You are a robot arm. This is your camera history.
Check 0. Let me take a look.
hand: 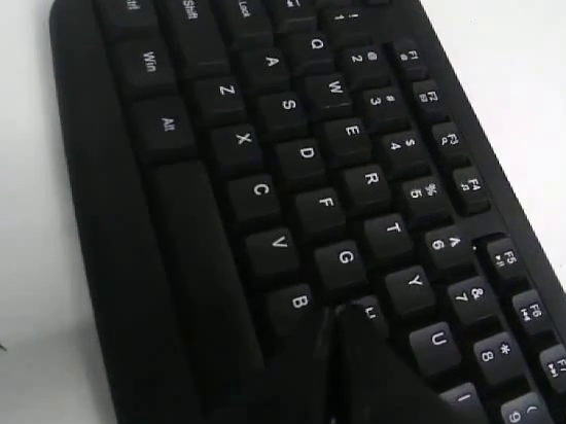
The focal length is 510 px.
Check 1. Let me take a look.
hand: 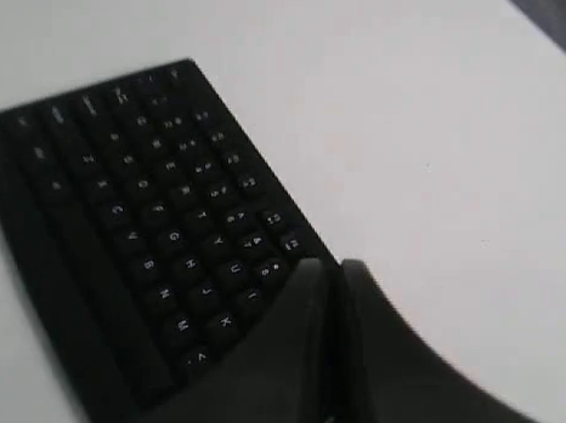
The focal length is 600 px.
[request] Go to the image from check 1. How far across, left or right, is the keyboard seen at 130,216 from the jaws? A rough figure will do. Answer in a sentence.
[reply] The horizontal offset in the image from the tool tip to the keyboard seen at 130,216 is 4 inches left.
